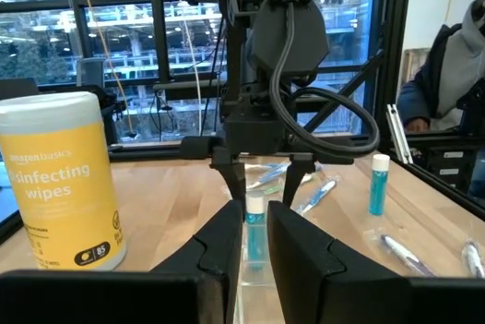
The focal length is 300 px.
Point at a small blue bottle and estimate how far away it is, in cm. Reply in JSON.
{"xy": [381, 162], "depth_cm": 44.0}
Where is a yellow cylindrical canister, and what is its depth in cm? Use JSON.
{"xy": [47, 125], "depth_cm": 28.9}
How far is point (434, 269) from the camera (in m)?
0.34
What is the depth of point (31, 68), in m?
3.33
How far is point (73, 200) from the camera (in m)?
0.32
